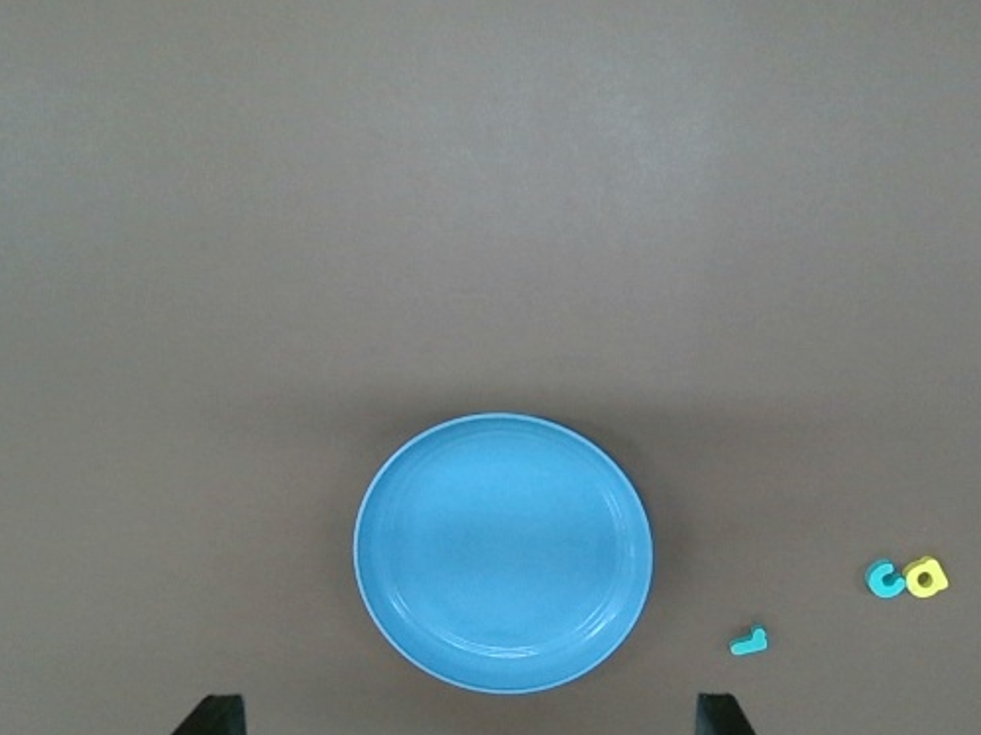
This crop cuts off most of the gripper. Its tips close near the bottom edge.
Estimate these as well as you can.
Looking through the camera, the blue plate at <504, 557> is about 522 millimetres away.
